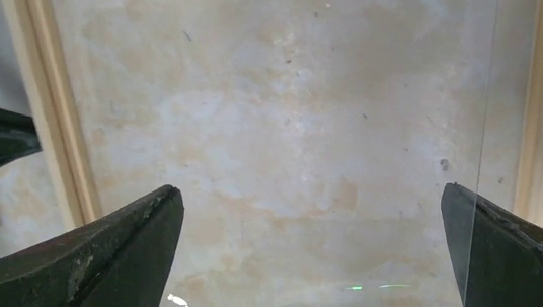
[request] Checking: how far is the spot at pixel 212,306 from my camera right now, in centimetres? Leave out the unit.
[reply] 33.5
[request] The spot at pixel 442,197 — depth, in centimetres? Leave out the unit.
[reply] 20.5
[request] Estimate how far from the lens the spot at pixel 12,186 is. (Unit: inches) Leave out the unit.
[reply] 17.0
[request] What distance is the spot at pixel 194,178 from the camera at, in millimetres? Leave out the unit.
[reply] 294
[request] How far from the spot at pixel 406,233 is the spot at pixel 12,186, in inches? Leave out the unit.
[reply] 14.6
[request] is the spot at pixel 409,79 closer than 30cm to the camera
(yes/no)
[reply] Yes
